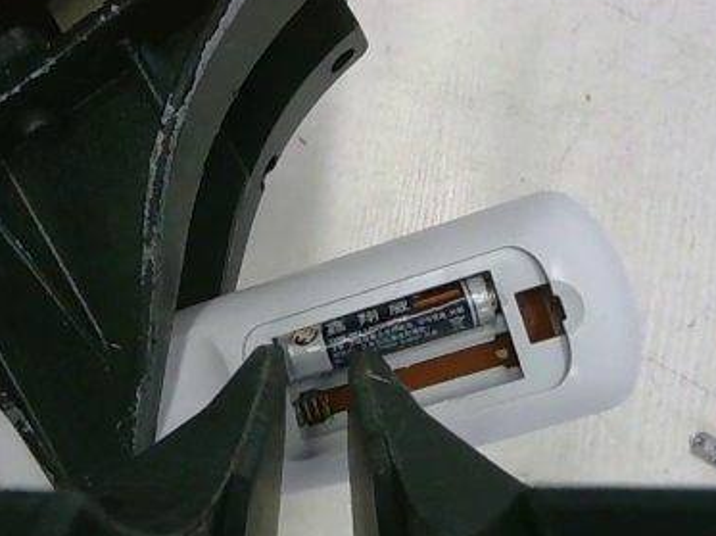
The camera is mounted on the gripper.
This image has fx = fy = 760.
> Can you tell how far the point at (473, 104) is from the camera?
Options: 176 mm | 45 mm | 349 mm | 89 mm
349 mm
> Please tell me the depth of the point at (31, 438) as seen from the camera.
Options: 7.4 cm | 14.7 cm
14.7 cm
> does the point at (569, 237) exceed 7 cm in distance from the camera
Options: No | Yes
Yes
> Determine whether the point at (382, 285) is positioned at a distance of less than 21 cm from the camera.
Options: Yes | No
Yes
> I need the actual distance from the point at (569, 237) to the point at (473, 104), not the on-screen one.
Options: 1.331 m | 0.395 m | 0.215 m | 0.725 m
0.215 m
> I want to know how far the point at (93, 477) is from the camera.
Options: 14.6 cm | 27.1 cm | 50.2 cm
14.6 cm
